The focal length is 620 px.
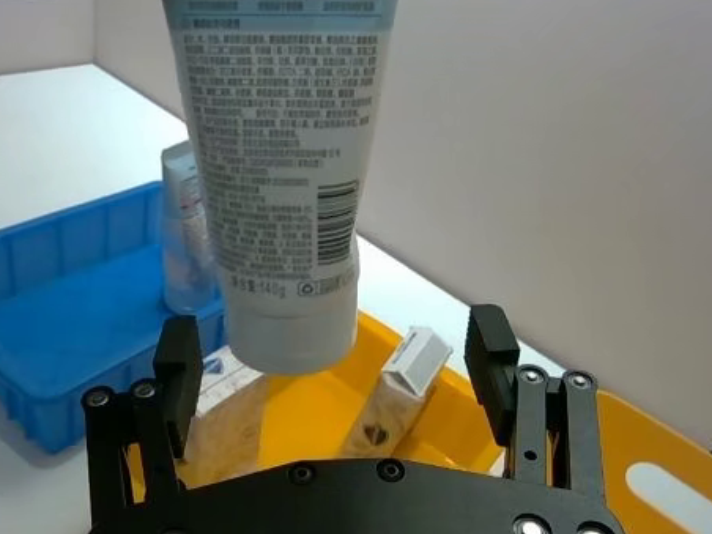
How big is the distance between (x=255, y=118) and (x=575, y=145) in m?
0.441

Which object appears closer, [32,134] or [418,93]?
[418,93]

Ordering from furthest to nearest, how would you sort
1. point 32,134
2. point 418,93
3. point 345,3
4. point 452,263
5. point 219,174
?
point 32,134 → point 452,263 → point 418,93 → point 219,174 → point 345,3

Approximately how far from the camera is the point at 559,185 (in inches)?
22.32

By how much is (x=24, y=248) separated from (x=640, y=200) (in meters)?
0.519

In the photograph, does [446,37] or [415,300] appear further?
[415,300]

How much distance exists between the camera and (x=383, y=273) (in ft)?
2.218

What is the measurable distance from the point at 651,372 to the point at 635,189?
17.3 centimetres

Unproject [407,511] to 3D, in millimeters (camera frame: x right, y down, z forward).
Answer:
(9, 45, 114)

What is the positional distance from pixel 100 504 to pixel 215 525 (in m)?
0.038

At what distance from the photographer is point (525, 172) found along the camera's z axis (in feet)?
1.909

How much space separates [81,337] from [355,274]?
1.247ft

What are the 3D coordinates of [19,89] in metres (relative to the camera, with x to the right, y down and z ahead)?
(-0.465, -0.247, 0.818)

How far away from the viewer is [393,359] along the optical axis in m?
0.417

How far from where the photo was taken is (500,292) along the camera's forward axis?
2.125ft

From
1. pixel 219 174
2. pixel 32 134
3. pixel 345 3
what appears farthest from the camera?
pixel 32 134

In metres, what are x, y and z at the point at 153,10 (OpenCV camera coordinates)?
(-0.273, -0.347, 0.813)

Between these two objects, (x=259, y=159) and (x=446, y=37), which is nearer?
(x=259, y=159)

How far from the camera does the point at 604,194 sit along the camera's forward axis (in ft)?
1.793

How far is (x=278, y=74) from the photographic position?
6.27 inches

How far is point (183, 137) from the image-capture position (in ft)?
2.678

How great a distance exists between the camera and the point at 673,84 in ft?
1.588

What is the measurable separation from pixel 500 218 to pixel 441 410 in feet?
0.728
